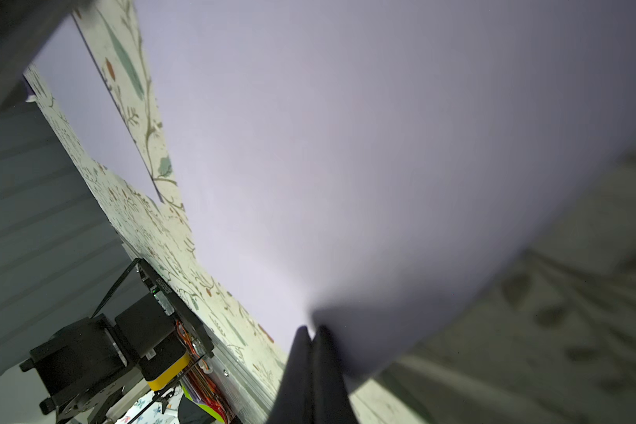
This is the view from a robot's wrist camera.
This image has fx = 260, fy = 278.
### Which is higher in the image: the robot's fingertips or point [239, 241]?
Point [239, 241]

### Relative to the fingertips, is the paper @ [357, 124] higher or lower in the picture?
Higher

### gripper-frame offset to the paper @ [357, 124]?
Right by 0.3 inches, then up by 3.0 inches, then back by 0.6 inches

